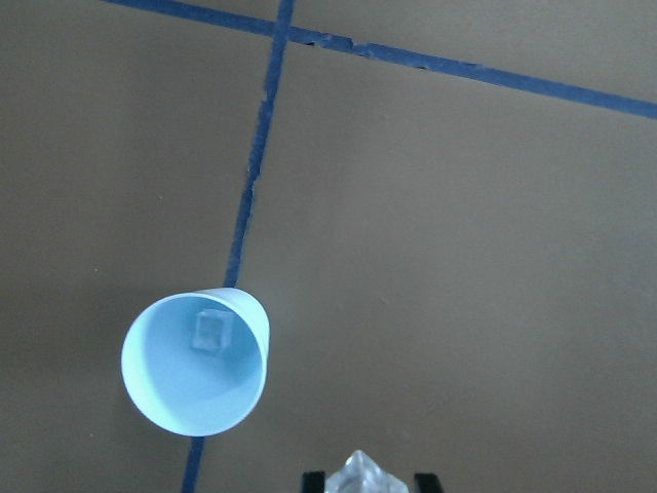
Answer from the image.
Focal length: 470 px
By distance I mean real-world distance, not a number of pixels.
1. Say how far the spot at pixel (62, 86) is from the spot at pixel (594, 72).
35.8 cm
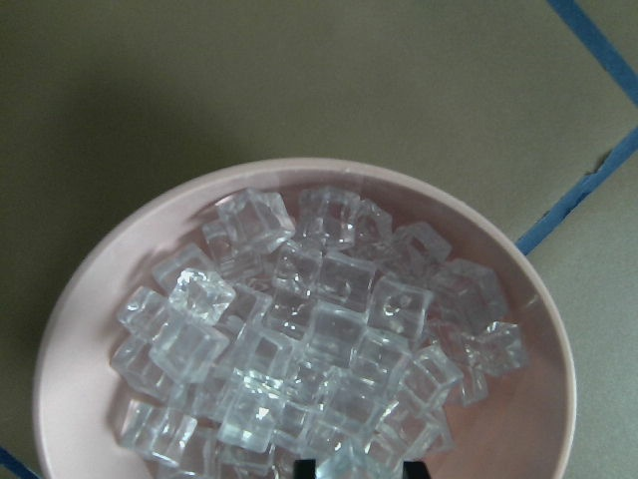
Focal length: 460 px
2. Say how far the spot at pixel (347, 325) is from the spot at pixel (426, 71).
13.9 cm
